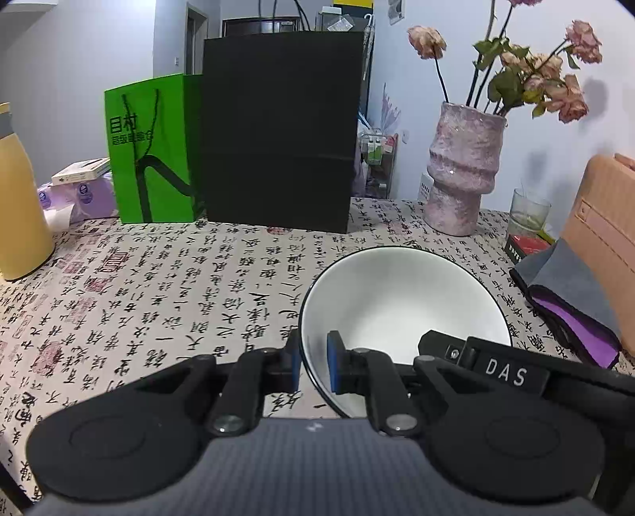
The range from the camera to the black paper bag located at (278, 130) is 43 cm.
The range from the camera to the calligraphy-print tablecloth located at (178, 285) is 37 cm.
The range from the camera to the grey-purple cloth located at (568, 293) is 30 cm.
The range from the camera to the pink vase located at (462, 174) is 46 cm.
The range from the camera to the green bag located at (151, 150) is 45 cm.
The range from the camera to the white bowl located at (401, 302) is 19 cm.
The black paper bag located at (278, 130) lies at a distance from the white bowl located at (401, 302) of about 35 cm.
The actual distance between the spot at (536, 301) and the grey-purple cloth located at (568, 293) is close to 5 cm.
